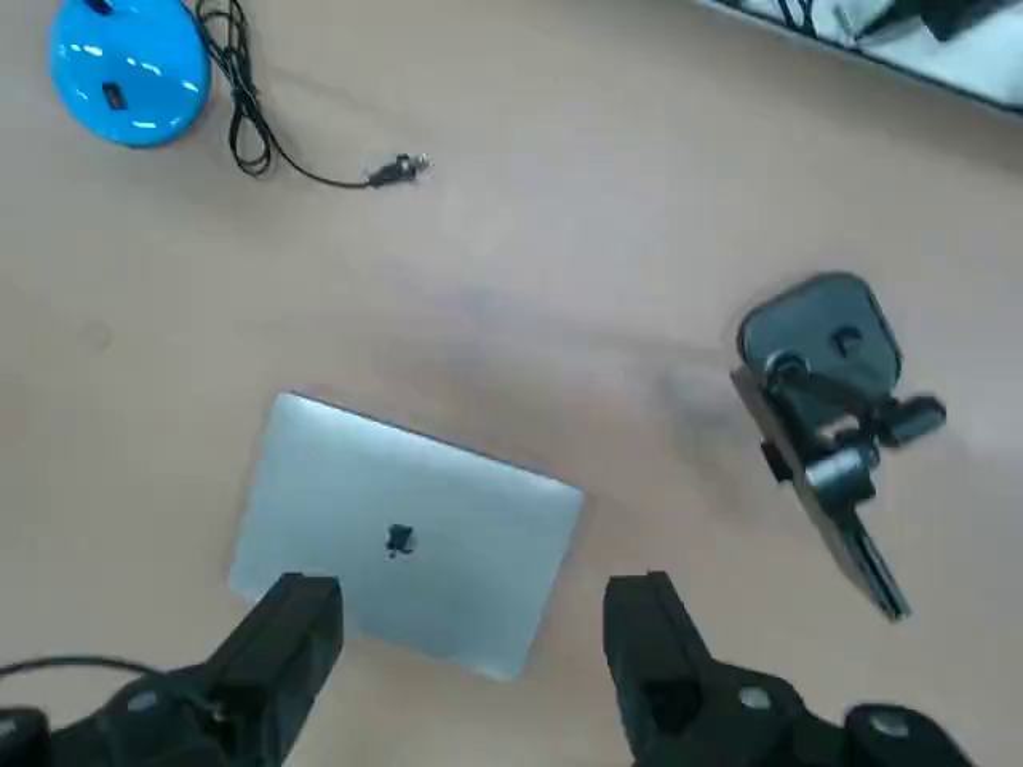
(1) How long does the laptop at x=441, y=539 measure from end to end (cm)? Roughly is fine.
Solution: 30
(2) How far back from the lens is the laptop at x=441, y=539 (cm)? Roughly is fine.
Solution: 59
